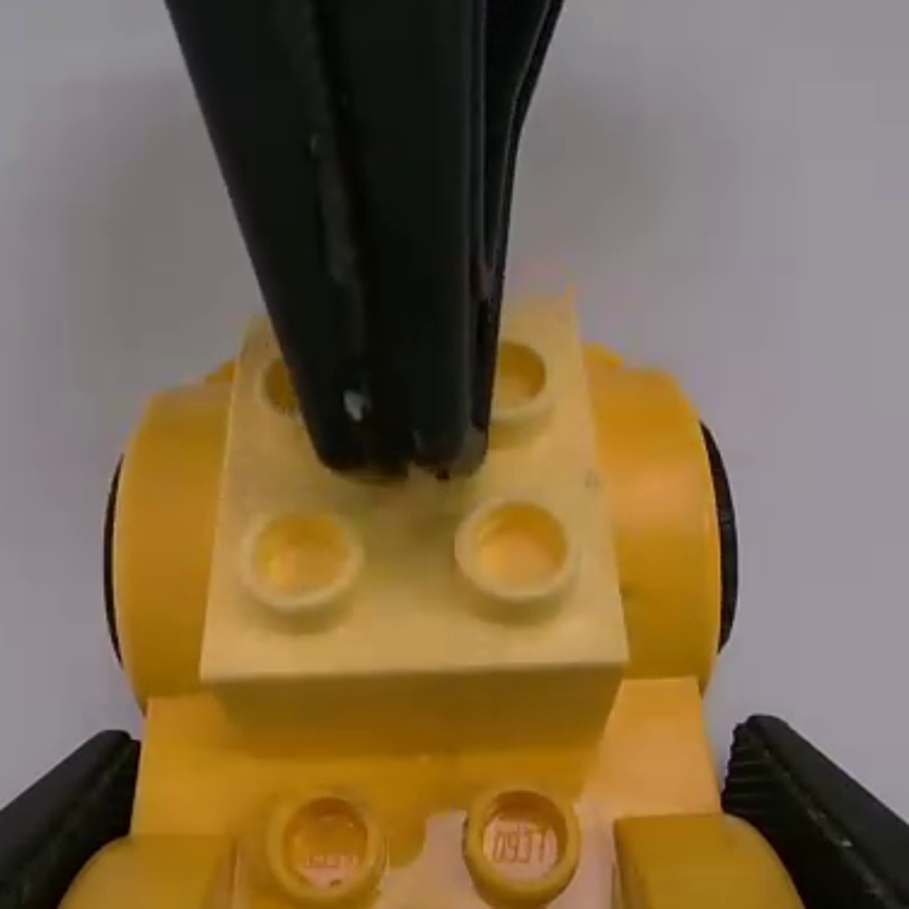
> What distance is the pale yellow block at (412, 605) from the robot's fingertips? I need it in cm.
~3.4 centimeters
